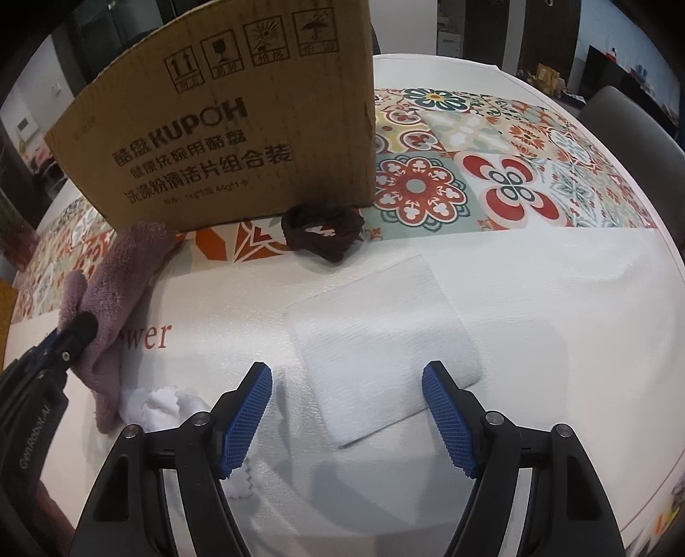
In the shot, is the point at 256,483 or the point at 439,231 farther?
the point at 439,231

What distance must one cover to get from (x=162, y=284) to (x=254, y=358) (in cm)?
10.6

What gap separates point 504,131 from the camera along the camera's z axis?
0.229m

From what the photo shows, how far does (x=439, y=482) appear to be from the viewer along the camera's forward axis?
9.8 cm

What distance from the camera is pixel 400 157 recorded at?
204 mm

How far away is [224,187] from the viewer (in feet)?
0.487

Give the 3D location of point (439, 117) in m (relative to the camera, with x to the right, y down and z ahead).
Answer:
(0.109, -0.208, 0.243)

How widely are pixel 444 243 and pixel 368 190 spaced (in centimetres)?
5.9

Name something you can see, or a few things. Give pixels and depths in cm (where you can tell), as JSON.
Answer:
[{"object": "patterned tile band", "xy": [492, 171]}, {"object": "crumpled white cloth", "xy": [163, 402], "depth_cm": 11.0}, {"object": "folded white cloth", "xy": [381, 338], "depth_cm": 13.5}, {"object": "dark brown cloth", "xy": [323, 233]}]

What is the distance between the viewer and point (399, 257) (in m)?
0.157

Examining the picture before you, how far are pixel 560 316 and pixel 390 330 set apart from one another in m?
0.115

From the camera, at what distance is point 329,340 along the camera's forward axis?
13.7 cm

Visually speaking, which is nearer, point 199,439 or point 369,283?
point 199,439

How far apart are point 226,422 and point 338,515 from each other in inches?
3.01

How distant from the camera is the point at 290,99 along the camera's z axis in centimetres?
9.9

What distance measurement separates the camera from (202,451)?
0.058 meters

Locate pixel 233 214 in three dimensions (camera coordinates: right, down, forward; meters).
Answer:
(-0.083, -0.059, 0.174)
